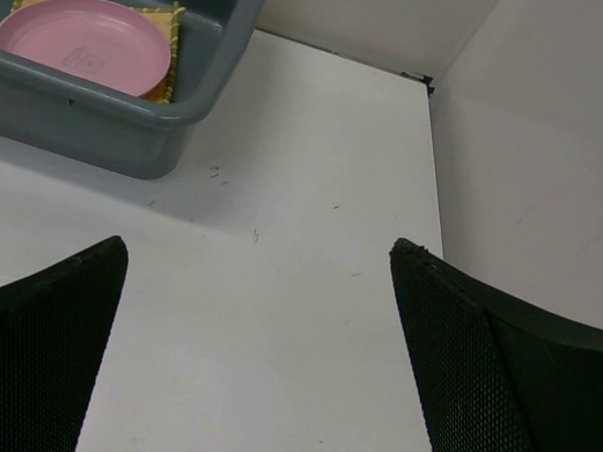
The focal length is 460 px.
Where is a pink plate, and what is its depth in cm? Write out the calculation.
Position in the image: (96, 41)
Edge pixels: (15, 11), (169, 65)
Size in the image = √((169 − 15)² + (65 − 11)²) = 163 px
Physical size ≈ 19.5 cm
Distance = focal length × physical size ÷ size in the image = 460 × 19.5 ÷ 163 = 55.0 cm
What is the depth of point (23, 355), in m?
0.089
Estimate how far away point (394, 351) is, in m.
0.469
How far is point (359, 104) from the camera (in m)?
0.670
